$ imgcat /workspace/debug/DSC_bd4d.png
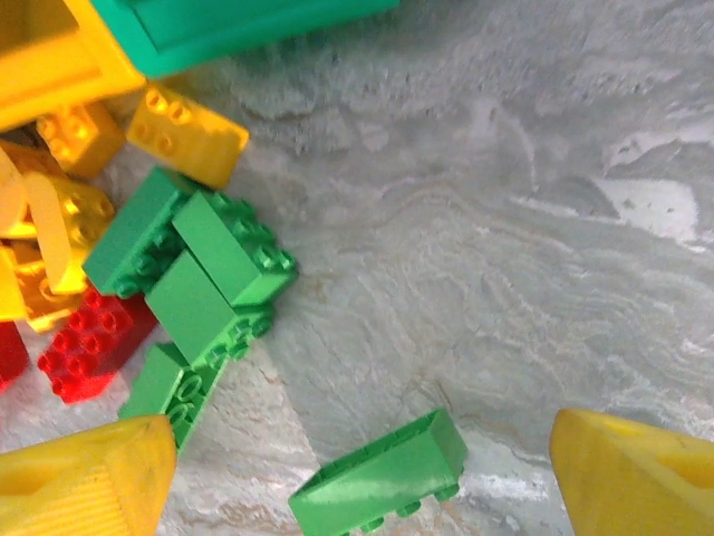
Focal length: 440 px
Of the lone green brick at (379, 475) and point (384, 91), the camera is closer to the lone green brick at (379, 475).
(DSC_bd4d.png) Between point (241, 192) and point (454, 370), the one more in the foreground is point (454, 370).
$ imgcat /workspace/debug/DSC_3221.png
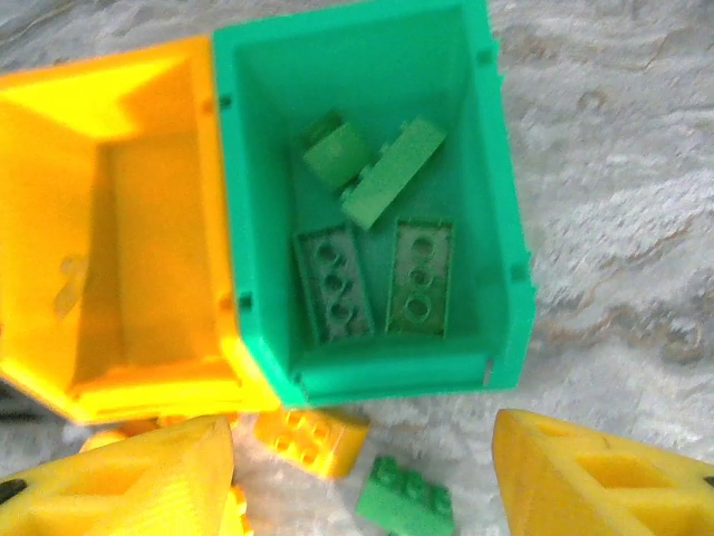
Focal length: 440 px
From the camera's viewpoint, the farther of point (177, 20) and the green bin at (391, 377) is point (177, 20).
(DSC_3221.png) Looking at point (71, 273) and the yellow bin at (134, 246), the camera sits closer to point (71, 273).
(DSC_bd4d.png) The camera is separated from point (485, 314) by 6.8 inches.
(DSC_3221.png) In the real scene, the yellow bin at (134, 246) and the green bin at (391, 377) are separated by 7.3 inches, point to point.
